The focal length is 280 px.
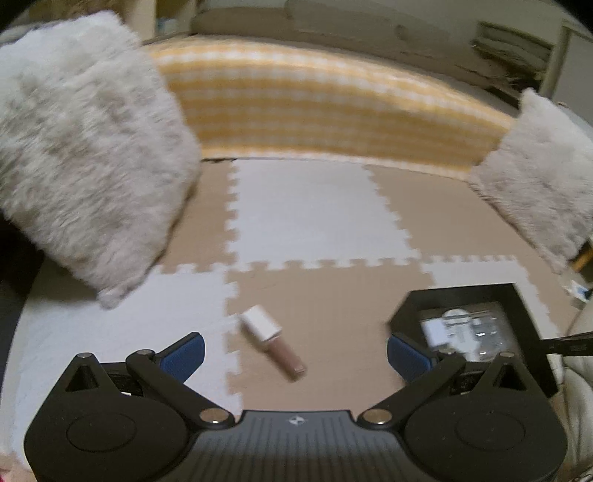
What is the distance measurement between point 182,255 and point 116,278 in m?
0.103

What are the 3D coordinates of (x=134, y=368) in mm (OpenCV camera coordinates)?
(-55, 34, 80)

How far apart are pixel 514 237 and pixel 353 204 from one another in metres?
0.435

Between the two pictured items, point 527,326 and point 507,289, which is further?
point 507,289

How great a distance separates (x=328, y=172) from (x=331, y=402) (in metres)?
0.442

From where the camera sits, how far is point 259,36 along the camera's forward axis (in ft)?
3.416

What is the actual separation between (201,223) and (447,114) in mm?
555

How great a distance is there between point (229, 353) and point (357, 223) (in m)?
0.295

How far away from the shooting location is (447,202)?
1.790 ft

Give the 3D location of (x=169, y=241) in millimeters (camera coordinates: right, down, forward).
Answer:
(-185, -43, 377)

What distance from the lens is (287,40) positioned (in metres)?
1.082

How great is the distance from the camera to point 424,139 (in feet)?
1.764

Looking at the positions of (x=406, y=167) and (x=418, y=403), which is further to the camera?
(x=406, y=167)

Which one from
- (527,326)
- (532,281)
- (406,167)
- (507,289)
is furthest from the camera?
(406,167)

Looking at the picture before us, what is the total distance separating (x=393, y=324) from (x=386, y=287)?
68 millimetres

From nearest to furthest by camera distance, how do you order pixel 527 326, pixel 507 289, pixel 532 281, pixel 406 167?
pixel 527 326, pixel 507 289, pixel 532 281, pixel 406 167

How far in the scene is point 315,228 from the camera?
432mm

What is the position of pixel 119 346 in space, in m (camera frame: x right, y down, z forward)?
(-0.204, 0.088, 0.267)

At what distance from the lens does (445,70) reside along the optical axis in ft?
4.112

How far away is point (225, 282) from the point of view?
0.346 meters

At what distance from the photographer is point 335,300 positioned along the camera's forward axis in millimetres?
349

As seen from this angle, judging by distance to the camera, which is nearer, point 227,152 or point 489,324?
point 489,324

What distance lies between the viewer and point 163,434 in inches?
1.95
